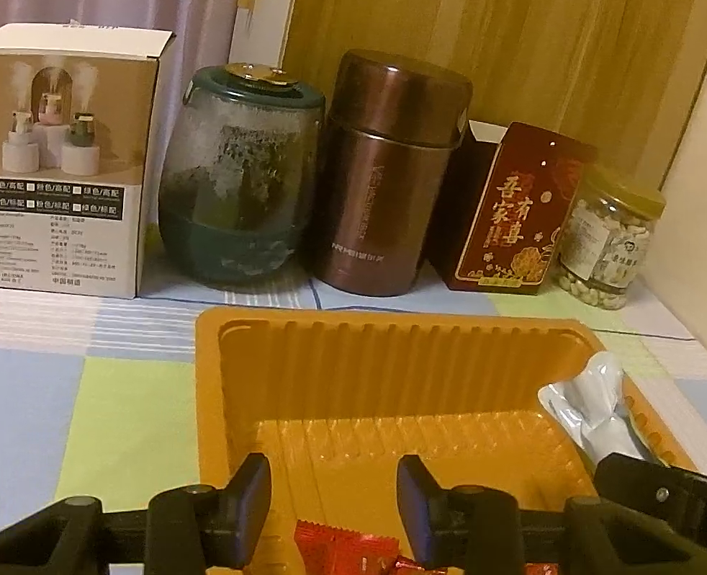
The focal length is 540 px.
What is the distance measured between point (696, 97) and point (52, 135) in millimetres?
705

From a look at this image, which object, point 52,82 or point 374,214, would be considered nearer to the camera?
point 52,82

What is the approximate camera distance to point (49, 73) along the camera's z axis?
11.10 inches

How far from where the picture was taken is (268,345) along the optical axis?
0.303 metres

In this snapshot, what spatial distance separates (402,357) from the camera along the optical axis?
0.331m

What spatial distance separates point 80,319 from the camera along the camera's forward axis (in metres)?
0.349

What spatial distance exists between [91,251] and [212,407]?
0.631 ft

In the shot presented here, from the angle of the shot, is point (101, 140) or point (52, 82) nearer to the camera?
point (52, 82)

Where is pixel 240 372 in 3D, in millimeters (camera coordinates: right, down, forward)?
(-64, 47, 299)

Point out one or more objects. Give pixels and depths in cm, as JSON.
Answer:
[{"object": "orange tray", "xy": [386, 340], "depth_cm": 32.4}]

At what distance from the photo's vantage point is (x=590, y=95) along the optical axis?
0.533 m

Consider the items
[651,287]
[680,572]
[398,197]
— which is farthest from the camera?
[651,287]

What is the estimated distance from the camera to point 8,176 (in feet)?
1.015

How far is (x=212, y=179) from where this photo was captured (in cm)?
37.8

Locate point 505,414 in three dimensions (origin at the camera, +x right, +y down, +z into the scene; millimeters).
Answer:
(110, 89, 368)

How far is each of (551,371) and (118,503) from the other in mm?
297

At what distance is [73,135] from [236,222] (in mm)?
136

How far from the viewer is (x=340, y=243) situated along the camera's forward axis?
451 mm
